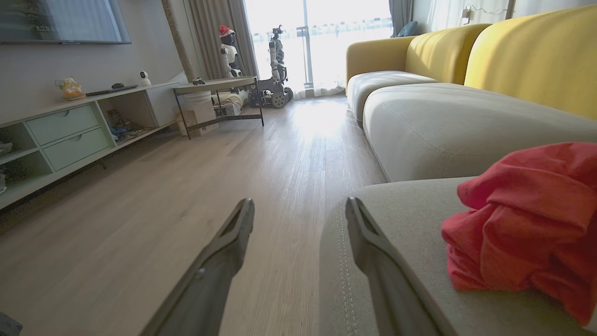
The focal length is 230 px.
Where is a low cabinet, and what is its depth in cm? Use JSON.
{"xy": [69, 130], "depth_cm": 134.5}
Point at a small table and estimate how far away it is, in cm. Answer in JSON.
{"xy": [215, 88], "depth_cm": 190.2}
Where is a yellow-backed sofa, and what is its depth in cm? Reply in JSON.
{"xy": [527, 55], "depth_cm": 89.2}
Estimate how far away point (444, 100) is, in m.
0.863
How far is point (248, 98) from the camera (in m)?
3.440
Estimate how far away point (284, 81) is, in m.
3.240
